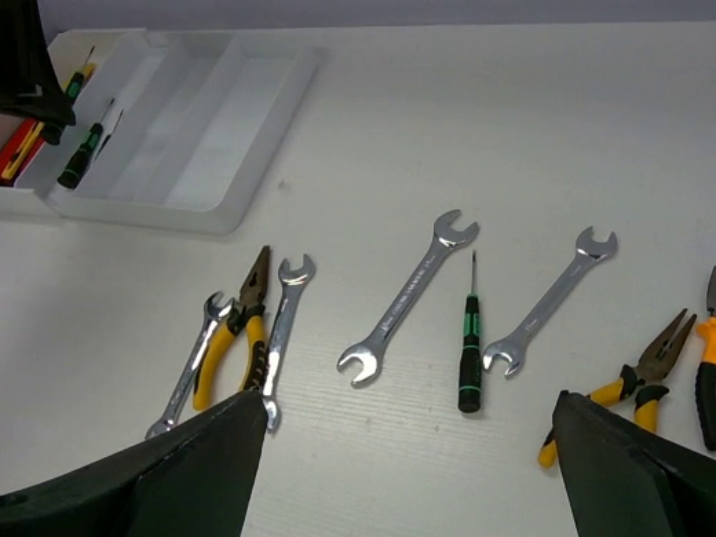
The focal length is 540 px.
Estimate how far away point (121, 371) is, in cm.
47.6
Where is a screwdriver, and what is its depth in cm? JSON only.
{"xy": [470, 364], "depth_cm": 40.1}
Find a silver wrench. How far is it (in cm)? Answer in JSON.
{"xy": [369, 351], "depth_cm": 43.3}
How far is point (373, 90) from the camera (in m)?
0.588
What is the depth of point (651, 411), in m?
0.361
